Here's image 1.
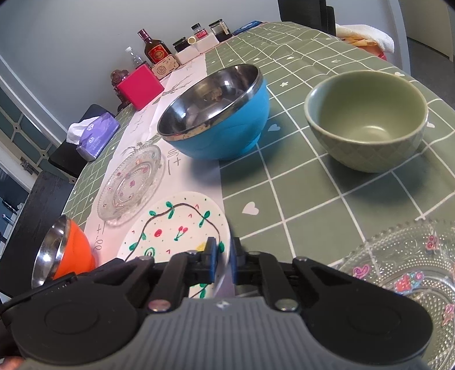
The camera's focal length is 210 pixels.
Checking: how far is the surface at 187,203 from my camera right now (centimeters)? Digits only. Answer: 20.6
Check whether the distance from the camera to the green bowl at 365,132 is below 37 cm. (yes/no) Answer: Yes.
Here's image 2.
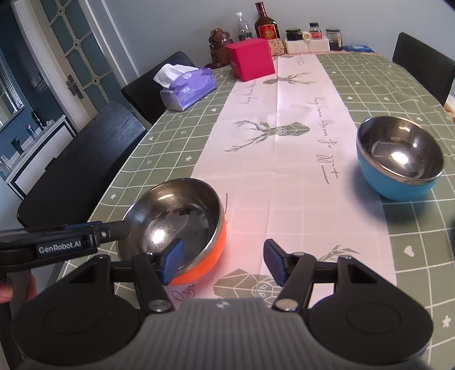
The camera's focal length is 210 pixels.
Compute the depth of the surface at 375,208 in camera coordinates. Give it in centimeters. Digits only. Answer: 22.7
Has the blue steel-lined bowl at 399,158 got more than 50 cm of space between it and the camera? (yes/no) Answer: No.
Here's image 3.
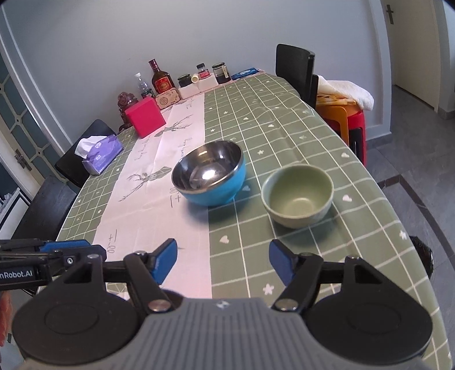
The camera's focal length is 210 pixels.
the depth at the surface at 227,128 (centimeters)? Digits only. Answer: 58.4
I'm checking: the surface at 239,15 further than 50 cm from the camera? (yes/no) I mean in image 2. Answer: Yes.
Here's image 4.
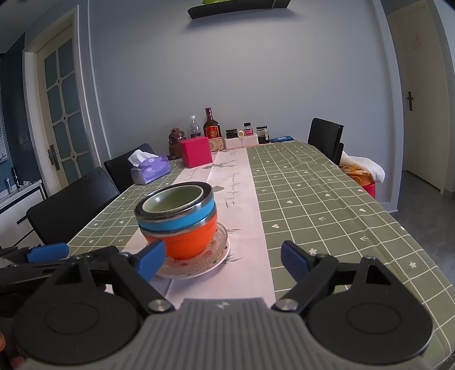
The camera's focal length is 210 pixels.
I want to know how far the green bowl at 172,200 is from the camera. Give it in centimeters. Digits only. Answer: 34.4
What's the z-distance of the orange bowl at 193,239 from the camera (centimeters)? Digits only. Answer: 29.2
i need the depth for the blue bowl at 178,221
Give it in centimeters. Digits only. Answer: 27.5
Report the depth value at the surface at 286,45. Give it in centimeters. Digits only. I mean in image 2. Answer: 74.4
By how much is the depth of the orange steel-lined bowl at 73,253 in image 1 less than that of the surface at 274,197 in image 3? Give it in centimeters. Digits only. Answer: 10.1
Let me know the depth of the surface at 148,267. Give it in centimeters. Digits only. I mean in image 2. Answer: 7.7
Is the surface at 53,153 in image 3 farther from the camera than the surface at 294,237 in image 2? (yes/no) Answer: Yes.
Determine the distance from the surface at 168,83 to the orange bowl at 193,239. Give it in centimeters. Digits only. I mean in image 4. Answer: 118.6
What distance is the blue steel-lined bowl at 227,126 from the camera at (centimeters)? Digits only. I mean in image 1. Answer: 18.1
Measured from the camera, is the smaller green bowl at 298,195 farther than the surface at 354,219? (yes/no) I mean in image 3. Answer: Yes.
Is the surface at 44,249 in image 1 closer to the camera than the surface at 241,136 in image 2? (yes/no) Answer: Yes.
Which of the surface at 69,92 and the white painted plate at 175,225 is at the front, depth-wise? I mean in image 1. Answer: white painted plate at 175,225
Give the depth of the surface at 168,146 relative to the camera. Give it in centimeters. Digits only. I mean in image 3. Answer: 62.6
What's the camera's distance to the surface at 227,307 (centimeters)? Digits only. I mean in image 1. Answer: 5.4
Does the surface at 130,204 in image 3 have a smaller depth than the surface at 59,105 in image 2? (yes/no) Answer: Yes.
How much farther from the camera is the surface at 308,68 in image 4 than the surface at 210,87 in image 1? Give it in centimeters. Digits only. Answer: 86.3
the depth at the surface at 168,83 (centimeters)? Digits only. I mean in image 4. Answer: 119.5
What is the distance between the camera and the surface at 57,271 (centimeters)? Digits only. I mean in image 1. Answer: 17.8
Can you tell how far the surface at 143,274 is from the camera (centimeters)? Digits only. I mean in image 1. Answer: 7.3
